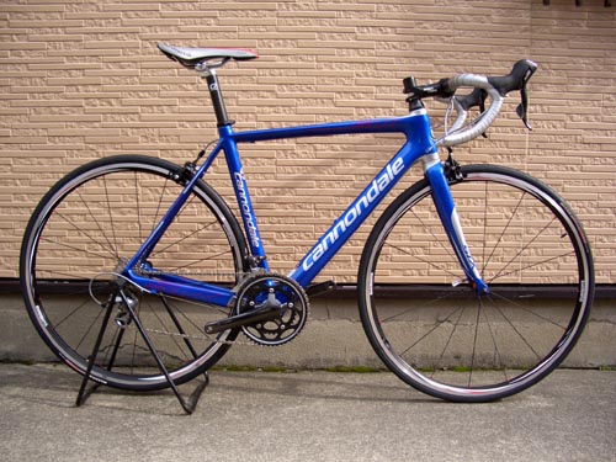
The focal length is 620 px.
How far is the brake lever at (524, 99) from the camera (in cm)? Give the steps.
Endpoints: (530, 60), (526, 128)
Actual size ≈ 16.2 cm
Size in the image = √((530 - 526)² + (128 - 60)²) = 68 px
Depth = focal length × actual size / size in the image = 620 × 16.2 / 68 = 147.7 cm
